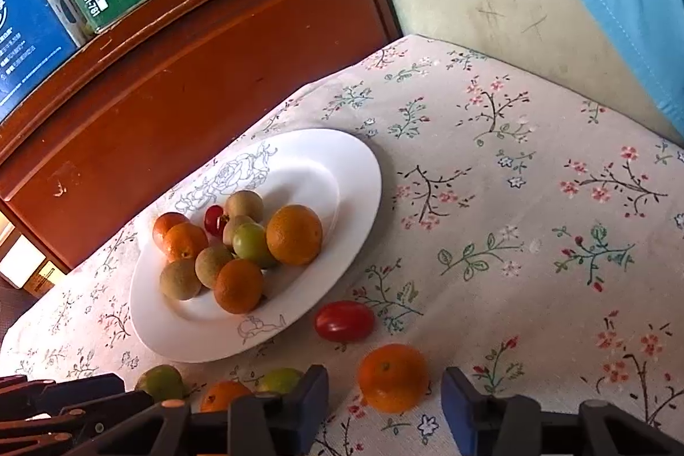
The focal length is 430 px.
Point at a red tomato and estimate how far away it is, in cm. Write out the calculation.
Pixel: (339, 321)
Edge pixels: (314, 321), (375, 321)
Size in the image = 375 - 314 = 61 px
True size ≈ 3.0 cm
Distance = focal length · true size / size in the image = 430 · 3.0 / 61 = 21.1 cm
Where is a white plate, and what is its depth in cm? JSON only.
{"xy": [326, 171], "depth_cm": 29.0}
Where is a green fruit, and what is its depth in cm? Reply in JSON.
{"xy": [161, 382], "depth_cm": 20.9}
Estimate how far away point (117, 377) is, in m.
0.214
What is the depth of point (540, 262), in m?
0.195
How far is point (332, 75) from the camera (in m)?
0.396
